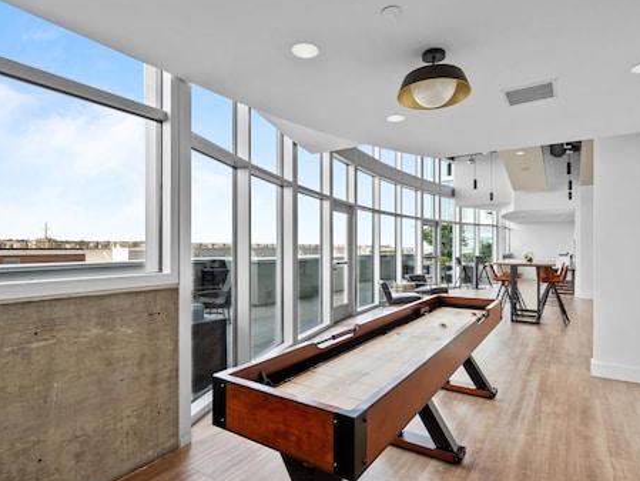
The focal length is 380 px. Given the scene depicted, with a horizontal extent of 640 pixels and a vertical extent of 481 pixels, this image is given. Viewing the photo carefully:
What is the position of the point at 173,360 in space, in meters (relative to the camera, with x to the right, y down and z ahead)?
(-0.98, 0.81, 2.62)

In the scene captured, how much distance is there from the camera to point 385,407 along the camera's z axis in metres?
1.33

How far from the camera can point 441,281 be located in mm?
11447

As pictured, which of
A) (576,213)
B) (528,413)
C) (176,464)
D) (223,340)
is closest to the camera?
(176,464)

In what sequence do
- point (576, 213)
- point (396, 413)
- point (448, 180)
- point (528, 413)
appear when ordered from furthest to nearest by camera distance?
point (448, 180), point (576, 213), point (528, 413), point (396, 413)

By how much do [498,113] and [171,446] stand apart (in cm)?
348

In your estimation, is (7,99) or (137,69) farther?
(137,69)

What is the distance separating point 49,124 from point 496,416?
3694mm

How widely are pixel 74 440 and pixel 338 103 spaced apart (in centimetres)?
274

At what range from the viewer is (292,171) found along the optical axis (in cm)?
513

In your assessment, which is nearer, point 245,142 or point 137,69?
point 137,69

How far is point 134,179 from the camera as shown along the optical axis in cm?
270

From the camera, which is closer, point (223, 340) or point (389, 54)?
point (389, 54)

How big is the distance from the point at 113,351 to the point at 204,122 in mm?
2084

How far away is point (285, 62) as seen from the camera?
2.34 metres

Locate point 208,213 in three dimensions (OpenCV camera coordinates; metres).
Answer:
(-1.01, -0.24, 3.59)

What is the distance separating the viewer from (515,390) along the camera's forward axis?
352 cm

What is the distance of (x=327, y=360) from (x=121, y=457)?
1.41 meters

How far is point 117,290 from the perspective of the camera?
92.0 inches

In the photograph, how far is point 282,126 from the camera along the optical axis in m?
4.43

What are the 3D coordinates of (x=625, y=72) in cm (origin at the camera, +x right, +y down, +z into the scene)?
(193, -106, 234)

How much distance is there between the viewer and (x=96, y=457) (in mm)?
2200

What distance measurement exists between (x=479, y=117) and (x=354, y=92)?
46.6 inches
